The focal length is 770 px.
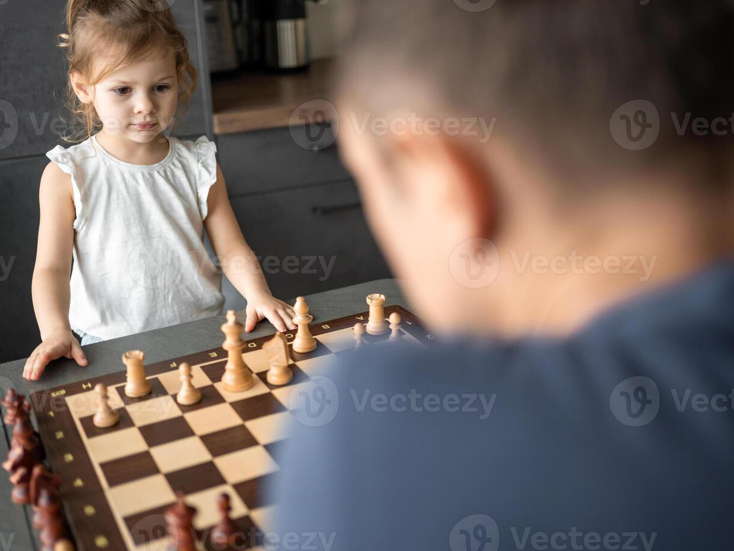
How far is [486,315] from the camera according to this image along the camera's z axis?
0.57 metres

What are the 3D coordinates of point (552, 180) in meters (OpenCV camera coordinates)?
(0.12, -0.06, 0.50)

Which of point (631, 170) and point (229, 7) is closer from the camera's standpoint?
point (631, 170)

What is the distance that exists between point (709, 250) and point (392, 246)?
0.23 m

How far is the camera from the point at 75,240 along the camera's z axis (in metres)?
1.67

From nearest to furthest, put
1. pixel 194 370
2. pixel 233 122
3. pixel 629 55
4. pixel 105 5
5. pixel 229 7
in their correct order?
1. pixel 629 55
2. pixel 194 370
3. pixel 105 5
4. pixel 233 122
5. pixel 229 7

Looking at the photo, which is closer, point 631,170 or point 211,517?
point 631,170

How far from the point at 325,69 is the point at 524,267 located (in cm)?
263

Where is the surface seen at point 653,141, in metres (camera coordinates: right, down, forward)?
(0.18, -0.08, 0.49)

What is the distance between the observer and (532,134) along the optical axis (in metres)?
0.49

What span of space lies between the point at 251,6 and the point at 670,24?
2644 mm

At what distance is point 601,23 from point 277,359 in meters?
0.83

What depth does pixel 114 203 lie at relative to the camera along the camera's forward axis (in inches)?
67.1

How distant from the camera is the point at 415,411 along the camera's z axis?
0.51m

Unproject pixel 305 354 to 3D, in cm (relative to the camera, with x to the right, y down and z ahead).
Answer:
(-10, 13, 125)

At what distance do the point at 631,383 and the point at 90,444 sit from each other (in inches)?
29.3

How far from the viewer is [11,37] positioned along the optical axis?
2056 mm

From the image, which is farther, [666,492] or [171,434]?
[171,434]

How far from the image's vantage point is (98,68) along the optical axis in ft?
5.24

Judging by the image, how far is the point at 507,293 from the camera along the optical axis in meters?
0.55

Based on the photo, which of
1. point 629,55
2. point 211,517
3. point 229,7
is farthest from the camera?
point 229,7

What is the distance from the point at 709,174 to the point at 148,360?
3.14ft

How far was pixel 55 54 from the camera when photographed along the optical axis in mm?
2100
